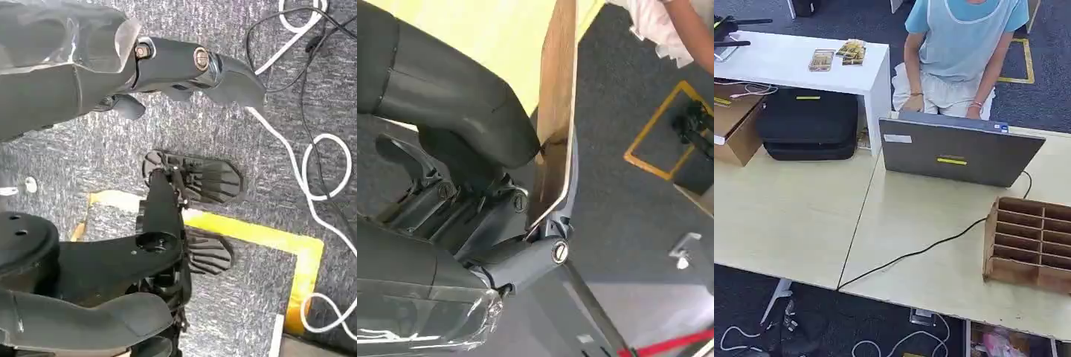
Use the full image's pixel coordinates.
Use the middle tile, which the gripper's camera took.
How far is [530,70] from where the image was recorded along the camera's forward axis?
1.813 ft

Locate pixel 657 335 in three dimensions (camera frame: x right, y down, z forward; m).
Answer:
(1.815, 2.336, 4.698)

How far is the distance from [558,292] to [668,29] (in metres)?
0.985

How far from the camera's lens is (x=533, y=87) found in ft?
1.881

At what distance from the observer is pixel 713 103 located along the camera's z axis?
6.896 feet

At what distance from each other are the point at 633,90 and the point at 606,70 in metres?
0.239

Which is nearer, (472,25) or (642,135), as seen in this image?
(472,25)

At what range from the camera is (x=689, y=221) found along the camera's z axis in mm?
2938

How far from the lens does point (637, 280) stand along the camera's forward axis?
3201mm

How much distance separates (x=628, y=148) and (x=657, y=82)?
0.418 meters

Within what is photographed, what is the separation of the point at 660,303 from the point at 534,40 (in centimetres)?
410.4

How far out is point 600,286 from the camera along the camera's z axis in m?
2.892

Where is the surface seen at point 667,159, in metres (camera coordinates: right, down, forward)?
(0.927, -0.133, 2.243)

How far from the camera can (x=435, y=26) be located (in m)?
0.451

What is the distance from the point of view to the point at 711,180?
269.4 cm

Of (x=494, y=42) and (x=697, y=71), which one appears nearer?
(x=494, y=42)

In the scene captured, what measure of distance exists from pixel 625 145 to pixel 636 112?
0.214 m

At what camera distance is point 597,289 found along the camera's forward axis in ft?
9.505

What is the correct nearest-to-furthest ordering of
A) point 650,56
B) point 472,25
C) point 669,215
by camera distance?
1. point 472,25
2. point 650,56
3. point 669,215

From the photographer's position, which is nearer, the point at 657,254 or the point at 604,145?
the point at 604,145

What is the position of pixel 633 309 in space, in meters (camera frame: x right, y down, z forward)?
(1.114, 1.485, 3.595)

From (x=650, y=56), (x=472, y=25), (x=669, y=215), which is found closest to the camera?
(x=472, y=25)

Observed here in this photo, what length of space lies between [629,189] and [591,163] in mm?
483
